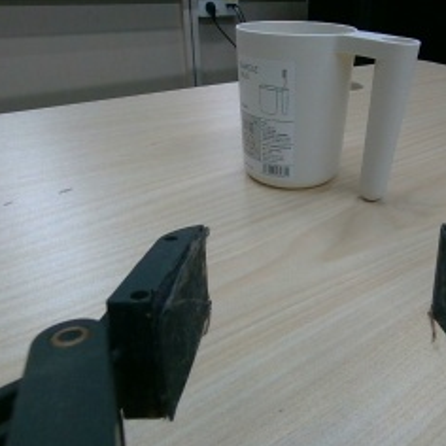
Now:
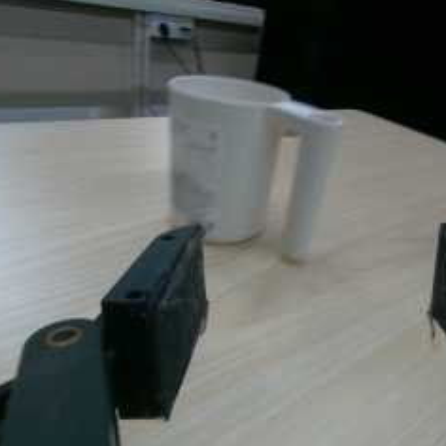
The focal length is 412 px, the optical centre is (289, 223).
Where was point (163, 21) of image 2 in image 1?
[209, 0]
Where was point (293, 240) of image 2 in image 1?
[372, 177]
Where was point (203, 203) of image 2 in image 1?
[277, 146]
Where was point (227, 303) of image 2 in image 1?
[312, 240]
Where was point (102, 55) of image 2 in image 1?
[156, 42]
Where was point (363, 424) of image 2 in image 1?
out of view
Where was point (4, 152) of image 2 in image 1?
[85, 126]
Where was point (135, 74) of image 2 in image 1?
[187, 57]
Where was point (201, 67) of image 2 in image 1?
hidden
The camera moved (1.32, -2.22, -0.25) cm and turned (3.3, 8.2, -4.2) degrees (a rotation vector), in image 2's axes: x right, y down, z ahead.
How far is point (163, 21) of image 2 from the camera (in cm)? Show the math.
In image 1: (209, 0)
Lens distortion: small
With the camera's turn undone = (209, 0) rotated by (-3.3, -8.2, 4.2) degrees = (165, 15)
Disparity in y = 15 - 21 = -6 px, too small to triangulate
Depth by eye ≈ 149.5 cm
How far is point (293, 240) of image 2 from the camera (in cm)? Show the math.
In image 1: (372, 177)
Lens distortion: small
With the camera's turn undone = (372, 177) rotated by (-3.3, -8.2, 4.2) degrees = (314, 205)
Disparity in y = 205 - 240 = -35 px
Pixels from centre = 205 - 223 = -18 px
Depth = (focal length * move down - pixels from centre * move ahead) / disparity = (412 * (-2.22) - (-18) * (-0.25)) / (-35) = (-914.64 - 4.5) / (-35) = -919.14 / (-35) = 26.3 cm
